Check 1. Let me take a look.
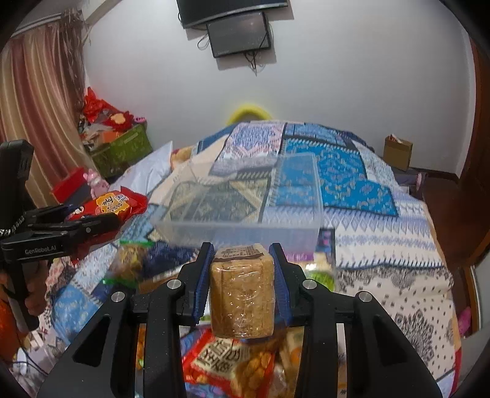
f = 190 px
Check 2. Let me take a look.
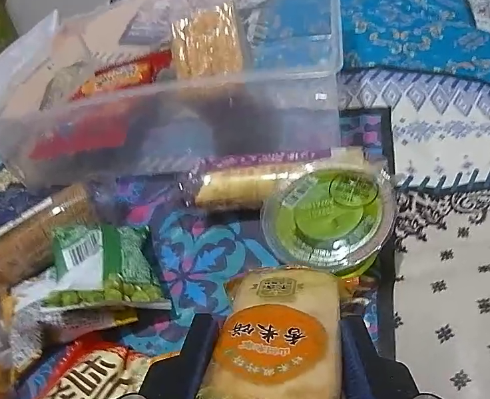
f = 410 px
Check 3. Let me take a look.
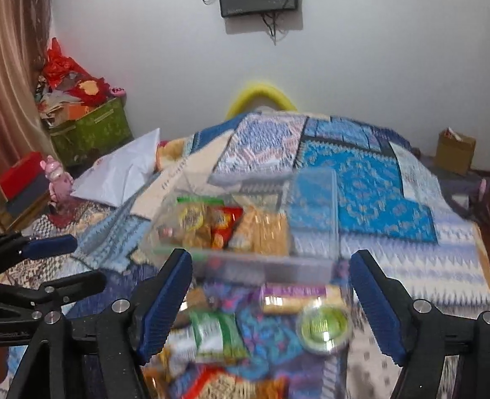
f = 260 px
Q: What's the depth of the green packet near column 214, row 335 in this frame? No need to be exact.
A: I'd say 24 centimetres.
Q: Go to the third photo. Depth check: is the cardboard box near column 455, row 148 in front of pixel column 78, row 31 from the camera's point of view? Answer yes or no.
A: Yes
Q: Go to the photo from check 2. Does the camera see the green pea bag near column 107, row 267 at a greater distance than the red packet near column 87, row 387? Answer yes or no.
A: Yes
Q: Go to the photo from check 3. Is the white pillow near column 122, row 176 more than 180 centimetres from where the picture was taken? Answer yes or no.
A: No
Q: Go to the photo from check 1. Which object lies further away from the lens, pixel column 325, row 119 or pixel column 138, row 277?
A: The more distant is pixel column 325, row 119.
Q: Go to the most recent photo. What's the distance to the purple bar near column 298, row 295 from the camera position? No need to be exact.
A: Roughly 28 centimetres.
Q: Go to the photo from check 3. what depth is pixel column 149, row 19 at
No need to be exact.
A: Approximately 123 centimetres.
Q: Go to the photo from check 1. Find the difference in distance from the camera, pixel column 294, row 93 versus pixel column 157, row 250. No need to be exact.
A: 77 centimetres farther.
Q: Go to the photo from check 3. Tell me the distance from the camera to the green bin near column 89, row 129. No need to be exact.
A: 136 centimetres, roughly.
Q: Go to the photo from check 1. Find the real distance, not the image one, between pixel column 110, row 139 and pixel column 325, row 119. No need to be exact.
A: It's about 167 centimetres.
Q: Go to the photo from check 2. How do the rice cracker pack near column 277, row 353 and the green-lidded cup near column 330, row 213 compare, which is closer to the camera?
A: The rice cracker pack is nearer.
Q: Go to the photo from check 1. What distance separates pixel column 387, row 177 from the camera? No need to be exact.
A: About 39 centimetres from the camera.
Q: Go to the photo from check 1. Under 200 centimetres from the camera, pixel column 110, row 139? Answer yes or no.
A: Yes
